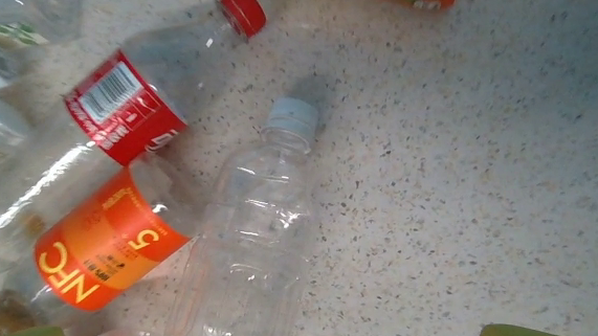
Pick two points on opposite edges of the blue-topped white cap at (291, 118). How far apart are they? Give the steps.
Physical span ≈ 2.9 cm
Edge pixels: (271, 112), (316, 126)
Span in pixels = √((316 − 271)² + (126 − 112)²) = 47 px
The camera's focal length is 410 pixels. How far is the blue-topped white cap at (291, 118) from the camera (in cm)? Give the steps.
Depth = focal length × physical span / span in pixels = 410 × 2.9 / 47 = 25.3 cm
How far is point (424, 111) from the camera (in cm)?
25.8
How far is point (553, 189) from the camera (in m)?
0.24
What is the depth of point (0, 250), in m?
0.27
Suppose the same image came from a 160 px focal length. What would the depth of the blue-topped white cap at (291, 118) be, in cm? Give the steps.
Depth = focal length × physical span / span in pixels = 160 × 2.9 / 47 = 9.9 cm
